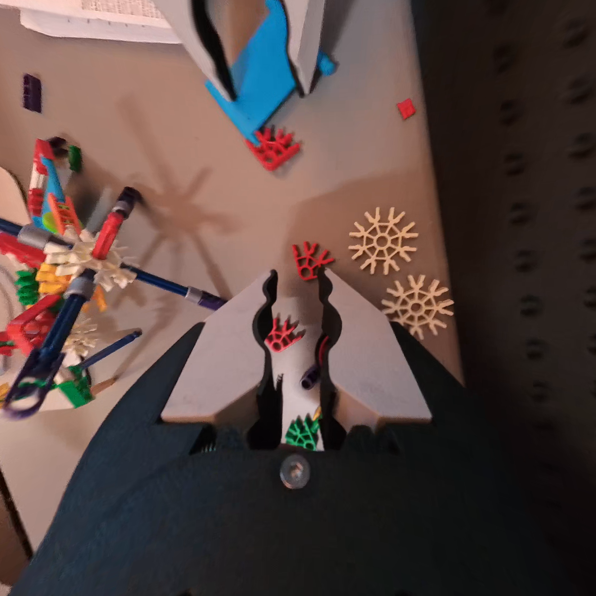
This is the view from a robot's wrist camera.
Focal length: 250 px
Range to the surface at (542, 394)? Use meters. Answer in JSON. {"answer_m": 0.123}
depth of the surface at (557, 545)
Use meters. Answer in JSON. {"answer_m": 0.132}
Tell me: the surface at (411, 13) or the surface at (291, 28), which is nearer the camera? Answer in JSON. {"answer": "surface at (291, 28)"}
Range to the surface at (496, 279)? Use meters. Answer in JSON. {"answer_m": 0.122}
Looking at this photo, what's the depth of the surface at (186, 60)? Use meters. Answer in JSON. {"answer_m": 0.159}
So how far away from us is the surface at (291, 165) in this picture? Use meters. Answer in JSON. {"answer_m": 0.154}
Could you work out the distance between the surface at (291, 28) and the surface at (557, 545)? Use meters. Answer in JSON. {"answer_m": 0.283}
